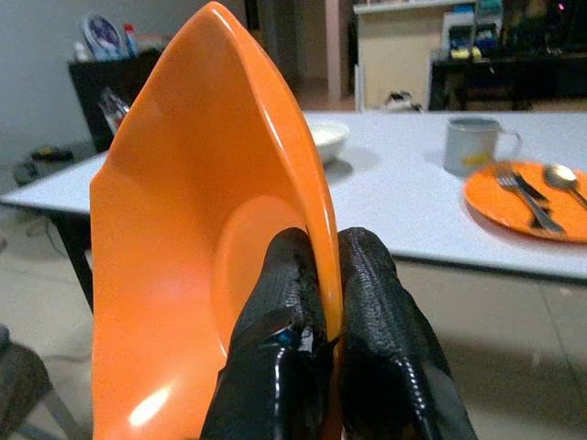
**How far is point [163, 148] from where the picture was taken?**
17.2 centimetres.

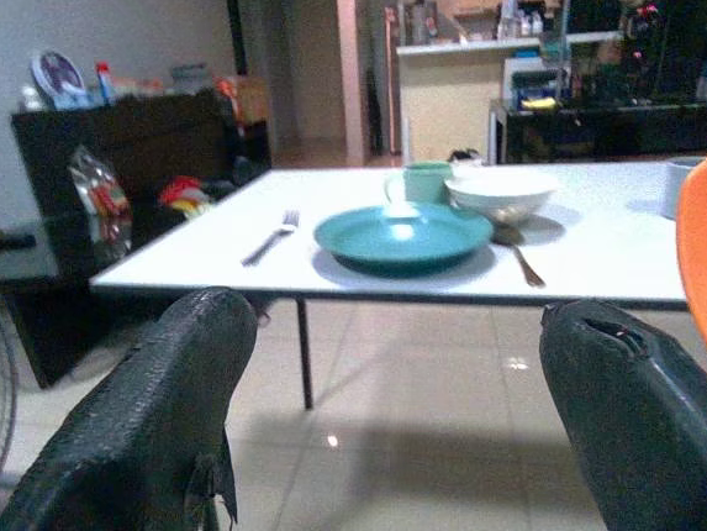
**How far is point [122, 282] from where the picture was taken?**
62.3 centimetres.

